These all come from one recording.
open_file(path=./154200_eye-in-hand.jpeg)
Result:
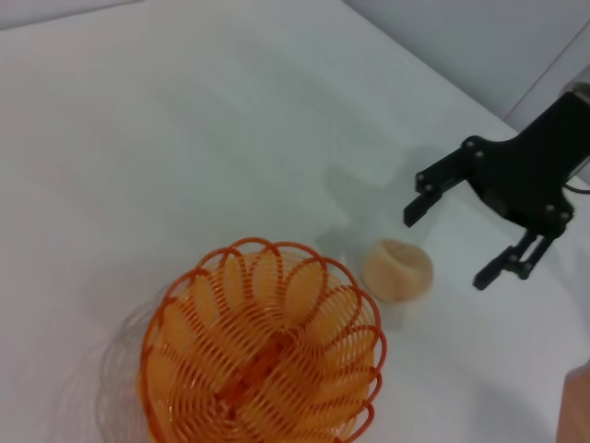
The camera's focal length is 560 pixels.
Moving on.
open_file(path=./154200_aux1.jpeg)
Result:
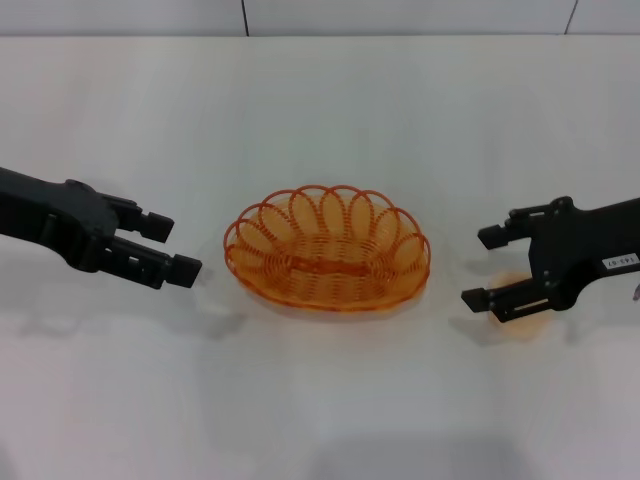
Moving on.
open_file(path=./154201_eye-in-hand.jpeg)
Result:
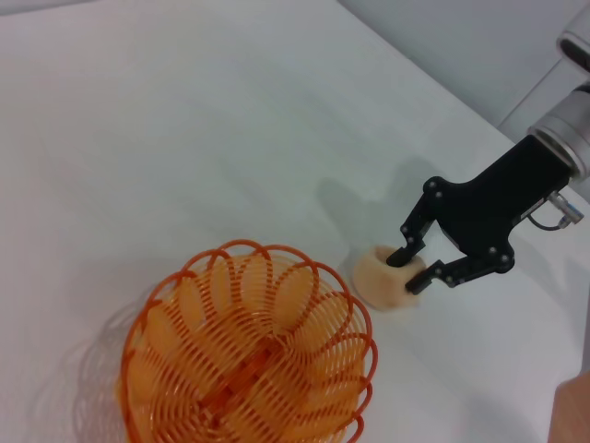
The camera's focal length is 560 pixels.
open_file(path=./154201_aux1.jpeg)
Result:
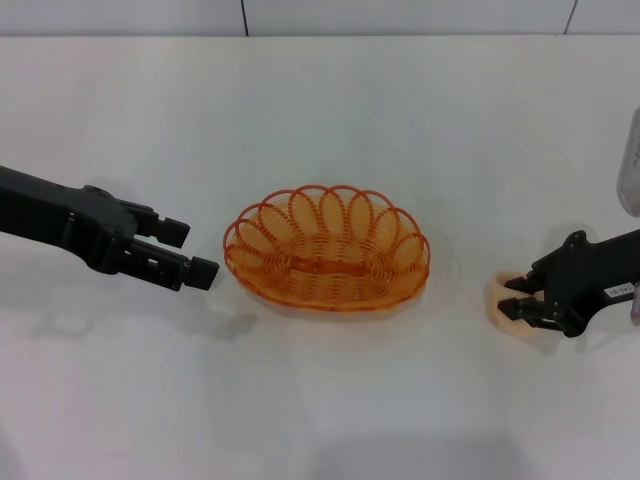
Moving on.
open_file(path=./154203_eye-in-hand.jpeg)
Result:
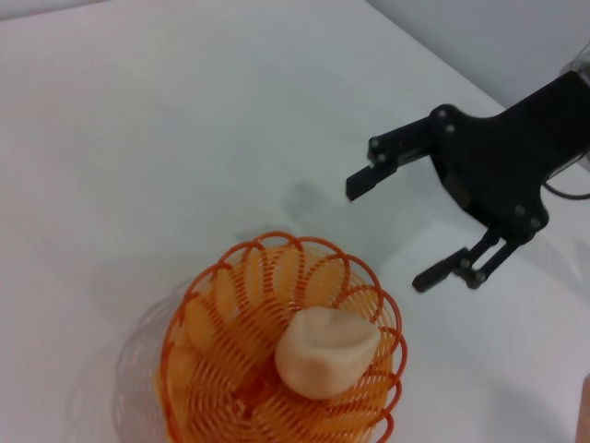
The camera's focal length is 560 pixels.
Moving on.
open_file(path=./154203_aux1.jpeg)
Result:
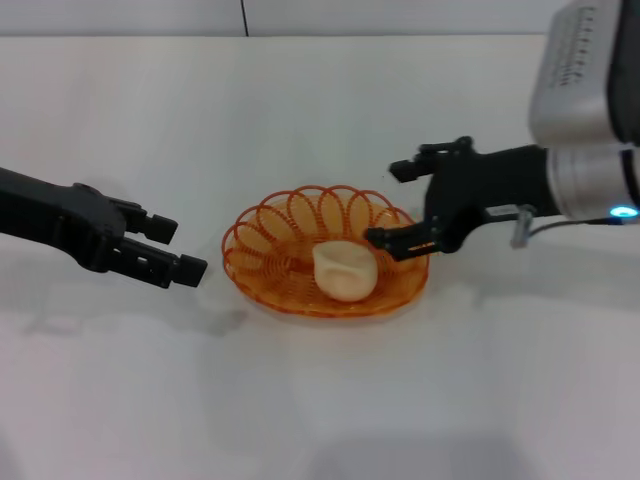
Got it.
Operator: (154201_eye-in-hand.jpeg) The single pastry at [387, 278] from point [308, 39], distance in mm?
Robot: about 429 millimetres
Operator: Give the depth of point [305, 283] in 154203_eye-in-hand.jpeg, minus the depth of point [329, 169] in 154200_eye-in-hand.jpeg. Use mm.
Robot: -181 millimetres
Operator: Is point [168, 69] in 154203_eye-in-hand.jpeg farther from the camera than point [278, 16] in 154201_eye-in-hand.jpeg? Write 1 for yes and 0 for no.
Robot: 0
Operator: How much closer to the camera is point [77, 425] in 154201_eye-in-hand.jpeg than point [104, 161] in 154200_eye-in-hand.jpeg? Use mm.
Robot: 138 millimetres
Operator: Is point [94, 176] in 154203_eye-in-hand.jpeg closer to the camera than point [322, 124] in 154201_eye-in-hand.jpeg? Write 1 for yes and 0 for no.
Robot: 1
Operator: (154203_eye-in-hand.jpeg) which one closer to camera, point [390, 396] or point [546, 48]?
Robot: point [390, 396]
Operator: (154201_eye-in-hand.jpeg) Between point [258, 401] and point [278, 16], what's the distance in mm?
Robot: about 560 millimetres
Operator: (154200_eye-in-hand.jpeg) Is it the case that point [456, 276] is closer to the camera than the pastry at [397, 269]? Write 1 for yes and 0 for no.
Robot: 0
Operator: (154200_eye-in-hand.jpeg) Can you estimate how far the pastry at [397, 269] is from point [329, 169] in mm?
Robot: about 163 millimetres
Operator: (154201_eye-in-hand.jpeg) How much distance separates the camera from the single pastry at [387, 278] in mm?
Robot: about 429 millimetres
